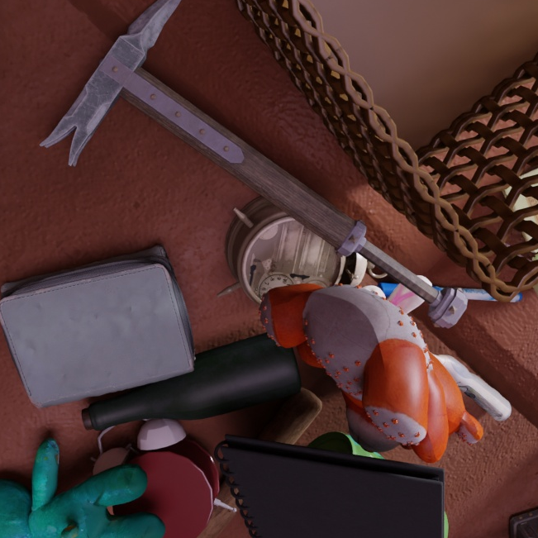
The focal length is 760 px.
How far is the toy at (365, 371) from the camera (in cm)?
55.8
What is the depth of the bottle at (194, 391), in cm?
61.4
